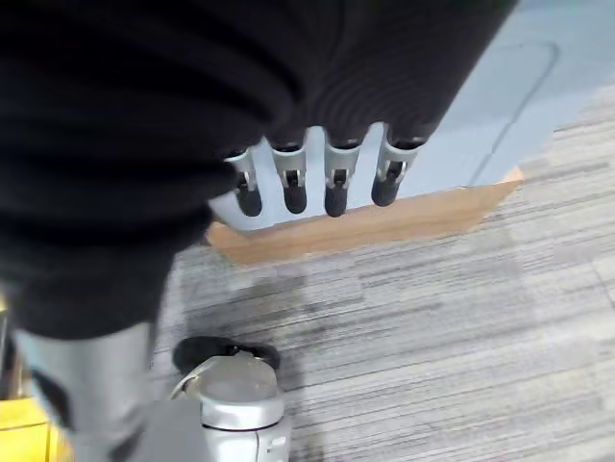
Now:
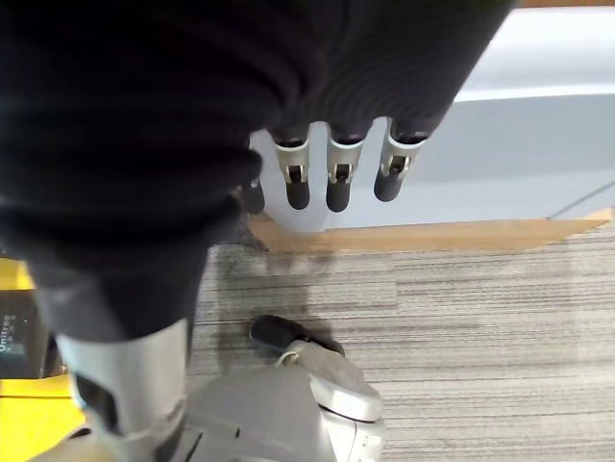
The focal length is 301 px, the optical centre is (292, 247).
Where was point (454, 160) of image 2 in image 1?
hidden
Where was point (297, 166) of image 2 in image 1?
on the gripper
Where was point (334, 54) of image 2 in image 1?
on the gripper
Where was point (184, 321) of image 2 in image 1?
on the gripper
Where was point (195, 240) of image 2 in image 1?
on the gripper
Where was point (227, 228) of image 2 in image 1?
on the gripper
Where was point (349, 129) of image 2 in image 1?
on the gripper
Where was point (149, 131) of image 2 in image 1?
on the gripper
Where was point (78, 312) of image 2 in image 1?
on the gripper
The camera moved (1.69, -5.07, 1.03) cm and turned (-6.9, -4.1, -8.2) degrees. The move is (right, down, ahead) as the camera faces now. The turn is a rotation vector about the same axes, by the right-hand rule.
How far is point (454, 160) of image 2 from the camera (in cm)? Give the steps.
Same point in image 1: hidden, so can't triangulate
Estimated depth ~ 28.0 cm
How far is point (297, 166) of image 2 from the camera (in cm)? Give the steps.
Same point in image 1: it moves with the camera, so can't triangulate
Estimated depth ~ 15.2 cm
